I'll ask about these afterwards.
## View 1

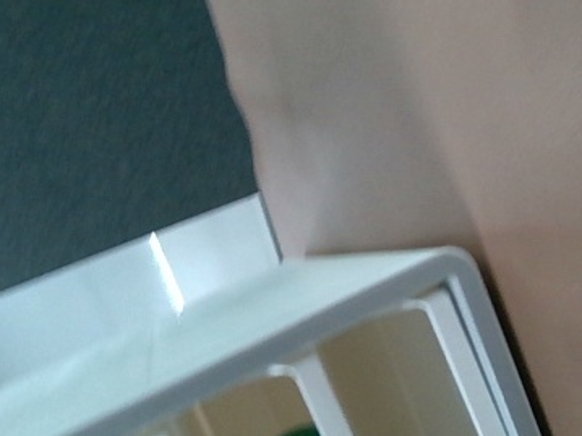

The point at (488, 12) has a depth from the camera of 209 millimeters.
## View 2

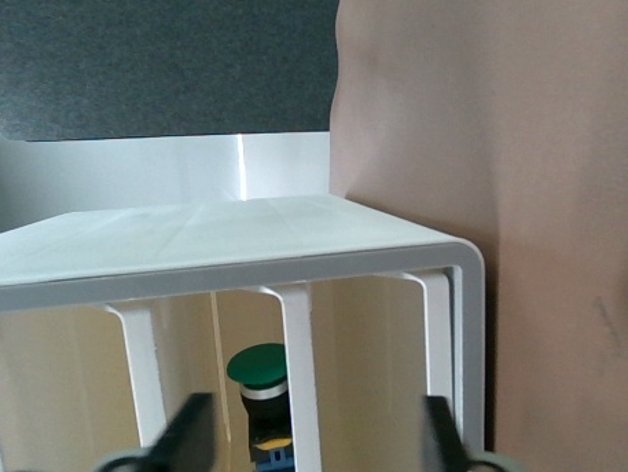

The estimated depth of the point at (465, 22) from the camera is 257 millimeters.
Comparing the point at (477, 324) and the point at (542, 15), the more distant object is the point at (477, 324).
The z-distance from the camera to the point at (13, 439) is 240 millimeters.
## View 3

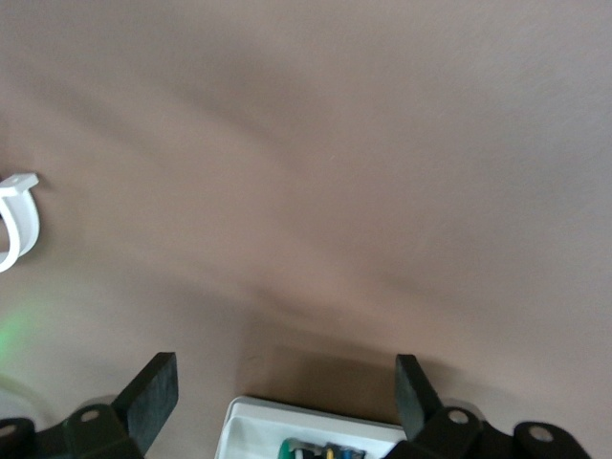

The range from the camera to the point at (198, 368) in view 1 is 245 millimeters.
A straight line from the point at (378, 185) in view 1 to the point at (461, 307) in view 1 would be 110 millimeters long.
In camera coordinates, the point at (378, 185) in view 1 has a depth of 365 millimeters.
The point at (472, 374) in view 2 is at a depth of 248 millimeters.
